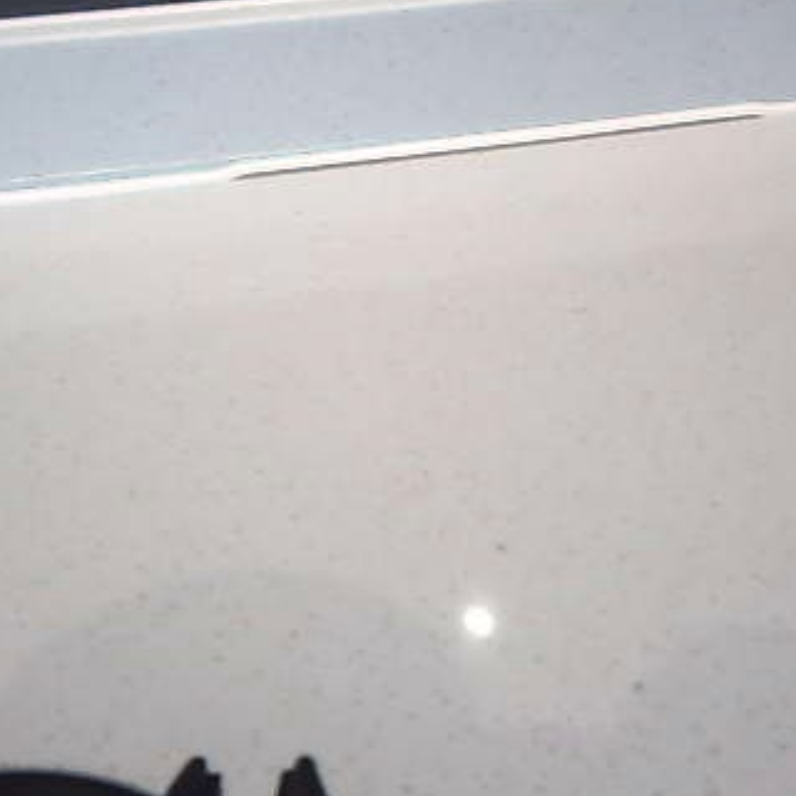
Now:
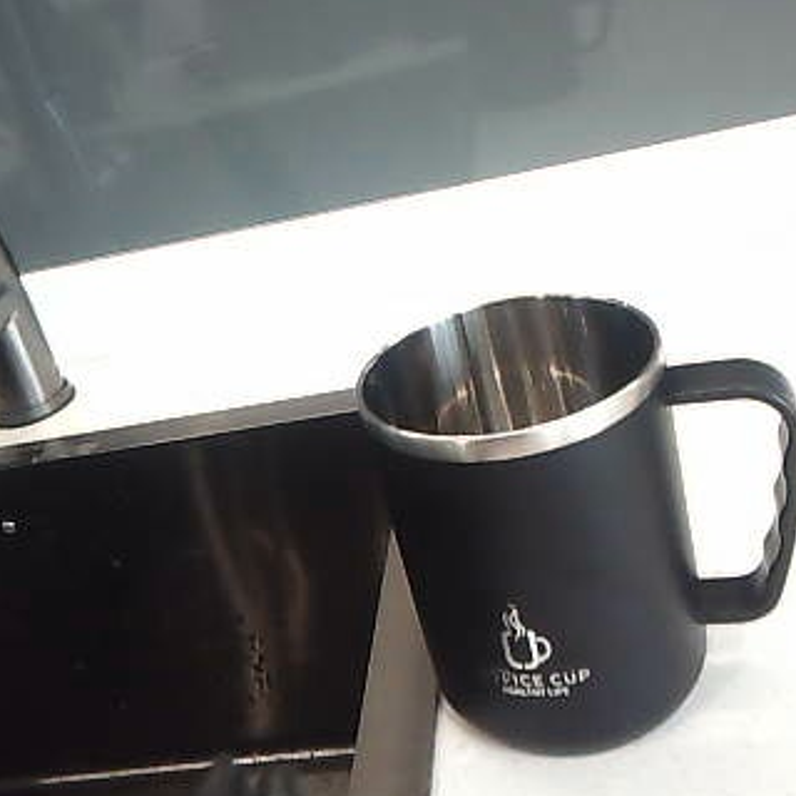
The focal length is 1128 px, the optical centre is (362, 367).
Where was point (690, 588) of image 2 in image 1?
out of view
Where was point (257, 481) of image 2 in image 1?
out of view
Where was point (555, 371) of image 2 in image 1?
out of view
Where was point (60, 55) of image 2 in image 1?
out of view
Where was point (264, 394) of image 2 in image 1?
out of view
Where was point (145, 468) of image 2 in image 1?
out of view
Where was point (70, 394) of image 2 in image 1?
out of view
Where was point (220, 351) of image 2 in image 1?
out of view
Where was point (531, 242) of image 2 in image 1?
out of view
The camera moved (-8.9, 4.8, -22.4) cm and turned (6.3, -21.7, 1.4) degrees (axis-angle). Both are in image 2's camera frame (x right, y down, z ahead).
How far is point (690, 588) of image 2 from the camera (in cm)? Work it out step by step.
Same point in image 1: out of view, so can't triangulate
Depth by eye ≈ 31.5 cm
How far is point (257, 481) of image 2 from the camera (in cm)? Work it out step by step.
Same point in image 1: out of view, so can't triangulate
Depth by eye ≈ 54.4 cm
